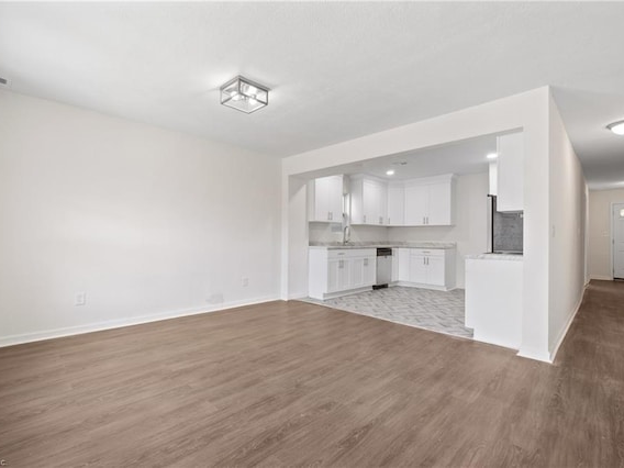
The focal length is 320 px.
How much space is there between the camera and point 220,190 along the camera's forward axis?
481 cm

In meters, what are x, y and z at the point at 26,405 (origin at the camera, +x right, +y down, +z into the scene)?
(-1.85, 1.11, 2.09)

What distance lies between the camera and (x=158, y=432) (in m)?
1.81

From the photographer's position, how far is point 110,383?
2.41 m

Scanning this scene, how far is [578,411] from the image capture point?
1989mm

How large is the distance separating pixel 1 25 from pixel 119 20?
0.85 metres

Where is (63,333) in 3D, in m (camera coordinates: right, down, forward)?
(-2.68, 1.07, 3.47)

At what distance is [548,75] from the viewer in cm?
259

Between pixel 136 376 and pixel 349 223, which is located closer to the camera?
pixel 136 376

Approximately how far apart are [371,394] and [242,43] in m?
2.68

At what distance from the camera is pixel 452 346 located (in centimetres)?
316

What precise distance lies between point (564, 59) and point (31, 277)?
5190 millimetres

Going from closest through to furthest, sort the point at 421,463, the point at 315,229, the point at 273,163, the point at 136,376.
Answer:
the point at 421,463, the point at 136,376, the point at 273,163, the point at 315,229

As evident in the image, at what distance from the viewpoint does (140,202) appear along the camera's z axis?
158 inches

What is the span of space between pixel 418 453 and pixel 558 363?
79.4 inches

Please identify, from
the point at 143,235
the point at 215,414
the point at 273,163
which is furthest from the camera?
the point at 273,163

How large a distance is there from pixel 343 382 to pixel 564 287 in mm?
3001

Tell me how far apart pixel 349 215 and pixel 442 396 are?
16.4 feet

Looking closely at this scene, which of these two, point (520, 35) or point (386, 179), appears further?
point (386, 179)

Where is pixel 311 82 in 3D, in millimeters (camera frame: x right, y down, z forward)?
(-2, -1370, 2858)

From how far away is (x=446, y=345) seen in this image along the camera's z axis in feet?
10.5

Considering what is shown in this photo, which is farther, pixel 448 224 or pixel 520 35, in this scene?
pixel 448 224

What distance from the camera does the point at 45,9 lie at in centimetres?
201
